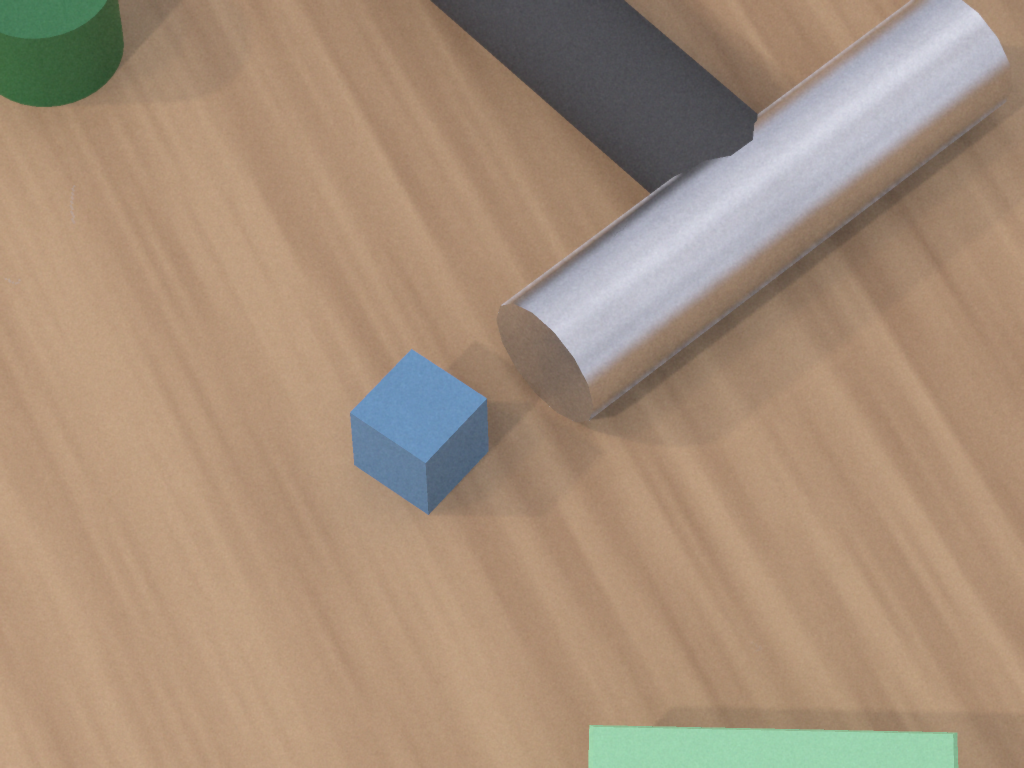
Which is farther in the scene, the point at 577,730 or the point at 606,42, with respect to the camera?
the point at 606,42

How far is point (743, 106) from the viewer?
83.6cm

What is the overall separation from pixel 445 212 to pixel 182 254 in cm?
5.2

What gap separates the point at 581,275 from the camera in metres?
0.81

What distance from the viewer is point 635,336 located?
0.81 meters

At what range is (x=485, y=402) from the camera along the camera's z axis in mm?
805

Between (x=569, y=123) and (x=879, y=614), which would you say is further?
(x=569, y=123)

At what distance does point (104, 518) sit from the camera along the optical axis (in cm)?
81.3

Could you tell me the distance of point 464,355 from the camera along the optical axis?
32.74 inches

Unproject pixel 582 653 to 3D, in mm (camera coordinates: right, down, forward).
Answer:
(13, 49, 795)

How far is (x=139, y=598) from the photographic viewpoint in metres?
0.80

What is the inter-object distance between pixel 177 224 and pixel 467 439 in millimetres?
82

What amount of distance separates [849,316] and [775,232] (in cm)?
2.6

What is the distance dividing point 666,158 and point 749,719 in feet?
0.37

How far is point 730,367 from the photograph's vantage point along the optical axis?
0.83m

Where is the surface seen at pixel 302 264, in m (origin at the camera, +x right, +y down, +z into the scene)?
(-0.040, -0.023, 0.844)

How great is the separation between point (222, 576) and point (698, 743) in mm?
101

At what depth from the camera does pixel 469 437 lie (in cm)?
80.8

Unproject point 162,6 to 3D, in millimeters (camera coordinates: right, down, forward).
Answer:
(-70, -76, 879)
